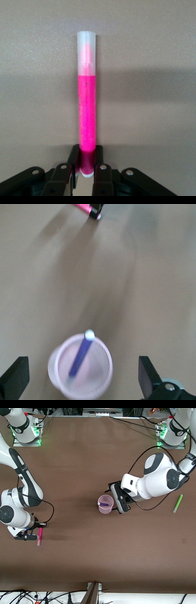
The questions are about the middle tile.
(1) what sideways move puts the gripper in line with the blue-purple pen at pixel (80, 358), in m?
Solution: 0.013 m to the left, roughly.
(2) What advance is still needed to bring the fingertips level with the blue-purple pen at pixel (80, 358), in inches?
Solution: Something like 4.3 in.
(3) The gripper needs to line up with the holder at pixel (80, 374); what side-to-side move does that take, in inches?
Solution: Maybe 0.7 in to the left.
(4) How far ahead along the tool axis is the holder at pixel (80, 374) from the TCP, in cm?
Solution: Looks like 15.5 cm.
